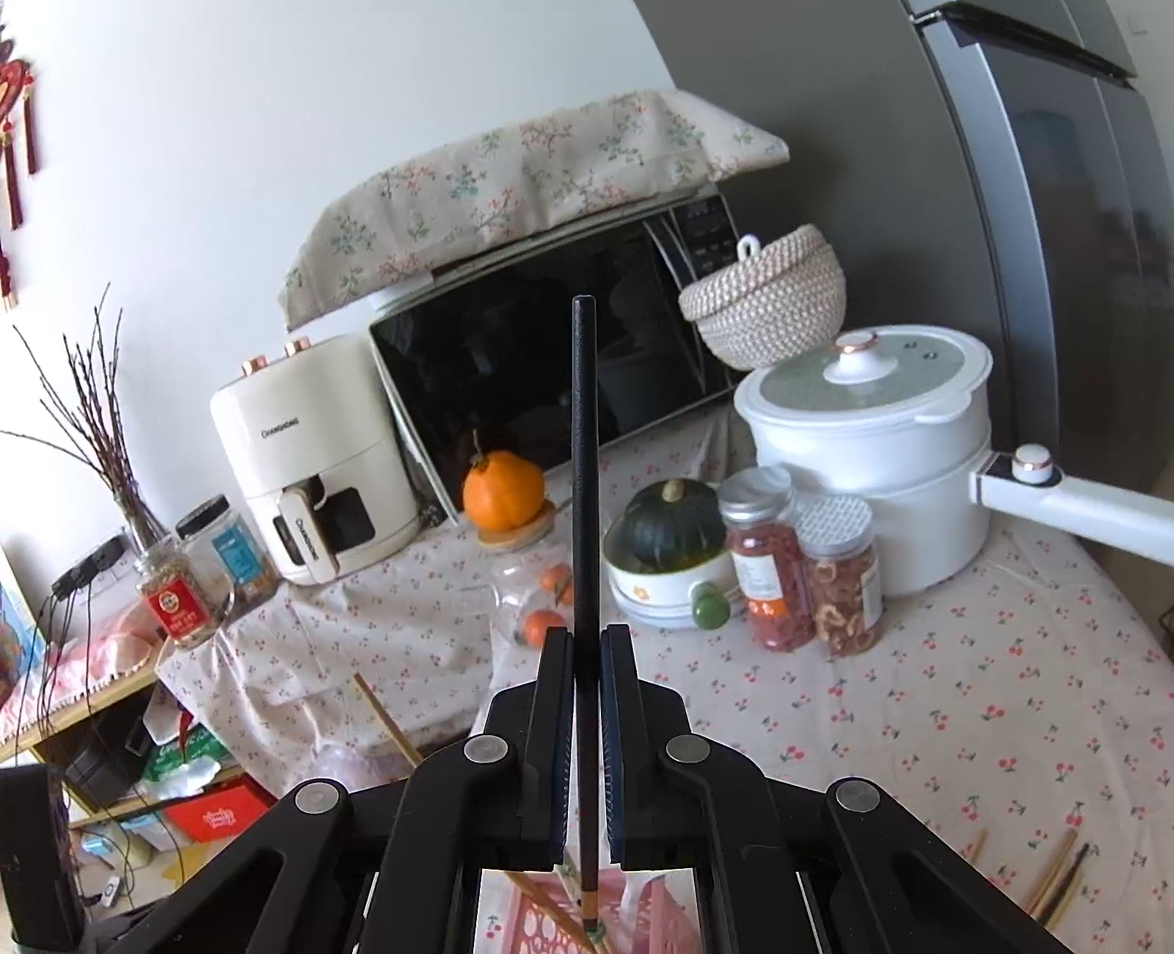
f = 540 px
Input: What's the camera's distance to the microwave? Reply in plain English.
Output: The depth at the microwave is 57.4 cm.
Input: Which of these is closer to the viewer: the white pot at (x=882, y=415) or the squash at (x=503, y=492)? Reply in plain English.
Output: In the comparison between the white pot at (x=882, y=415) and the squash at (x=503, y=492), the closer to the camera is the white pot.
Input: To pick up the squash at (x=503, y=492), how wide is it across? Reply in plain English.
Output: For the squash at (x=503, y=492), the width is 8.0 cm.
